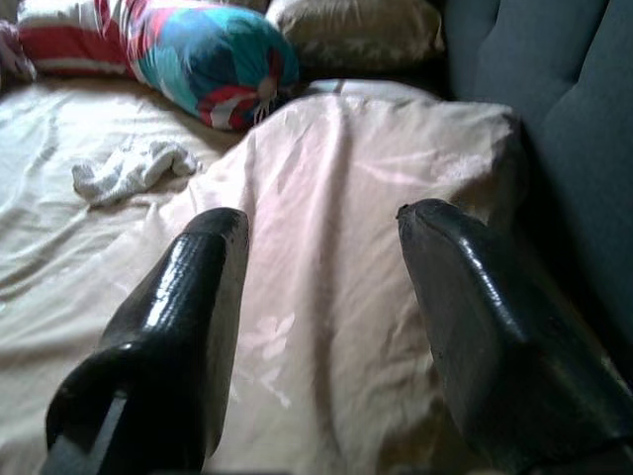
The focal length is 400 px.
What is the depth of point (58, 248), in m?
0.543
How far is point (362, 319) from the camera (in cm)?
24.6
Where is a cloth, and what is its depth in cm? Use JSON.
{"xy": [135, 167], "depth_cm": 64.9}
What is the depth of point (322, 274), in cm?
28.0
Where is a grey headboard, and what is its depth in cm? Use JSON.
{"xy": [548, 58], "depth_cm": 45.4}
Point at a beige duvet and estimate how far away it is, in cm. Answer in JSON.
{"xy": [337, 391], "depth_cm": 20.9}
